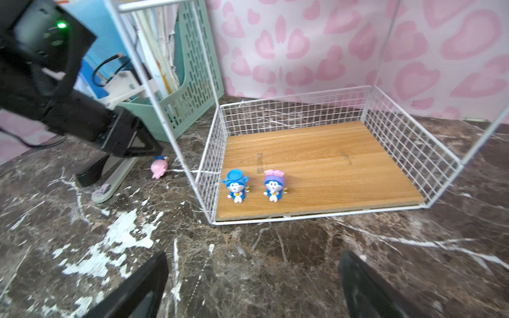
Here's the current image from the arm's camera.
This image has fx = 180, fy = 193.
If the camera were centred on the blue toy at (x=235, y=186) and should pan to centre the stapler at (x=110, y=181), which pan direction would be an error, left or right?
Right
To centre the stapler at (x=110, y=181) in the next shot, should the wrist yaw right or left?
Left
